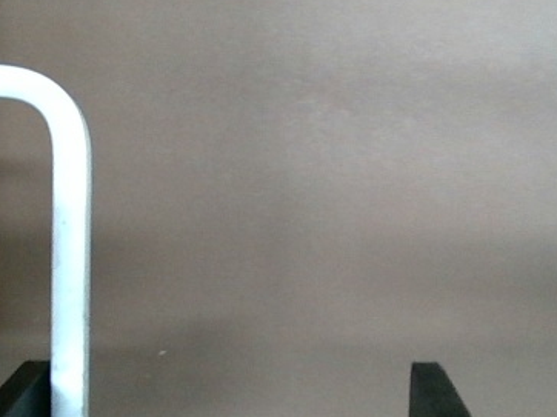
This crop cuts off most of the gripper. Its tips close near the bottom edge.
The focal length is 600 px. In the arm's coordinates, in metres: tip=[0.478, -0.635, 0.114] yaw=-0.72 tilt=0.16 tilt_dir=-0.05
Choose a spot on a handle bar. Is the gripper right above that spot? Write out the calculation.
Handle bar: pixel (71, 270)
Spot straight below the gripper: (221, 316)
Gap right in the picture ≈ -0.037 m
Gap up in the picture ≈ 0.044 m
Picture right, in the arm's axes = (cos(yaw), sin(yaw)) = (cos(-0.72), sin(-0.72)) = (0.752, -0.659)
Picture up, in the arm's axes = (-sin(yaw), cos(yaw)) = (0.659, 0.752)
Move = gap right × picture right + gap up × picture up = -0.037 × (0.752, -0.659) + 0.044 × (0.659, 0.752) = (0.001, 0.057) m
New position = tip + move = (0.478, -0.635) + (0.001, 0.057) = (0.479, -0.578) m
Length of the move = √(0.001² + 0.057²) = 0.057 m
Lined up (within 0.02 m)? 0.057 ≥ 0.02, so no
